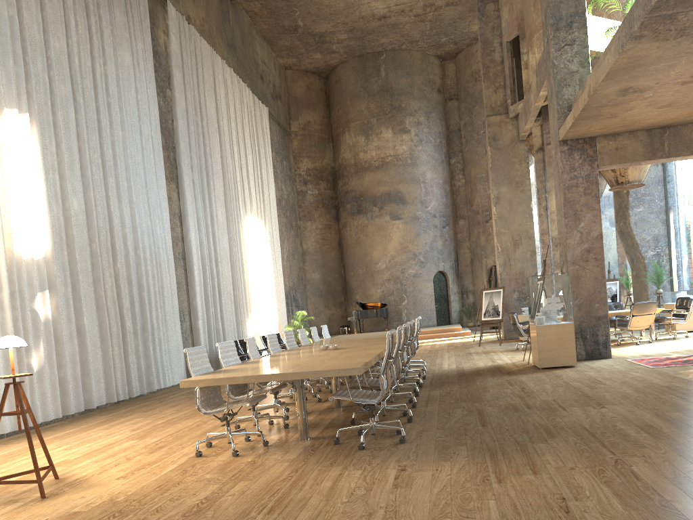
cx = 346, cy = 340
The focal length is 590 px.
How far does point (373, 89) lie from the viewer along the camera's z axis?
946 inches

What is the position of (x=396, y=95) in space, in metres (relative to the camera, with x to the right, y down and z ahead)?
(2.03, -9.85, 23.94)

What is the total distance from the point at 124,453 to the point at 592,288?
26.7ft

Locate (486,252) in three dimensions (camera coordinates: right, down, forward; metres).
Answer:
(5.76, -3.64, 24.52)

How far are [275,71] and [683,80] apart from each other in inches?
726

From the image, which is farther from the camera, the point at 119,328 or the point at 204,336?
the point at 204,336

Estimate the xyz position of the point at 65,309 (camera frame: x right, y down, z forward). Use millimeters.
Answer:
(-4256, -475, 9002)

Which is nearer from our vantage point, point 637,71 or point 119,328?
point 637,71

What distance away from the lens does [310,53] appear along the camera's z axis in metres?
23.5

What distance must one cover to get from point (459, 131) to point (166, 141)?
15.7 m

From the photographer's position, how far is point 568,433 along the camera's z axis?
514cm

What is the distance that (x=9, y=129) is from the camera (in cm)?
816

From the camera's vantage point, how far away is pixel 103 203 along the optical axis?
10.2m

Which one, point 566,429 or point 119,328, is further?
point 119,328

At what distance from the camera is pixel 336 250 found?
85.6ft

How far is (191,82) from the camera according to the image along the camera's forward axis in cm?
1449

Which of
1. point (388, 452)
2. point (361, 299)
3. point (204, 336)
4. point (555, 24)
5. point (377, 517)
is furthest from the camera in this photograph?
point (361, 299)

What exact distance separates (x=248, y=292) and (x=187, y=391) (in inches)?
244

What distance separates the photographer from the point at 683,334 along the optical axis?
13.8 metres

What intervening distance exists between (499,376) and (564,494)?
5.87 meters

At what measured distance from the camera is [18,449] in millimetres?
6870

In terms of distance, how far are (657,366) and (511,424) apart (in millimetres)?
4293

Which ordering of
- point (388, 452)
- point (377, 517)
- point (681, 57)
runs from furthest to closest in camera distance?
point (681, 57), point (388, 452), point (377, 517)
